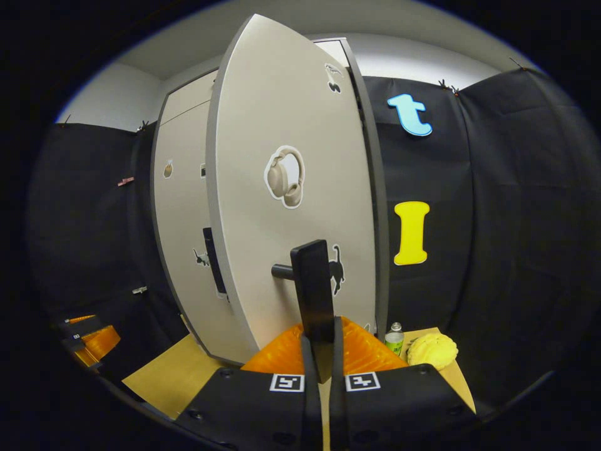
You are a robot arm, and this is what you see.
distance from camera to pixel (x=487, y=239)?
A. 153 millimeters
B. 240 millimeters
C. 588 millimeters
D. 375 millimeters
C
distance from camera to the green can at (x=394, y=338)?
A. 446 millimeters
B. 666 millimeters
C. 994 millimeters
A
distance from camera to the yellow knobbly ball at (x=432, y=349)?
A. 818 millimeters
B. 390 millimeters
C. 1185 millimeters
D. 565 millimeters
B
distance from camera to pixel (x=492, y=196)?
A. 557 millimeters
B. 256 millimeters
A
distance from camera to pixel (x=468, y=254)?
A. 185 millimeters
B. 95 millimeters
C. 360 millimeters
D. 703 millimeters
D
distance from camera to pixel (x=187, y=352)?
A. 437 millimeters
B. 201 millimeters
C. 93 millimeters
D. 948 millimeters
A
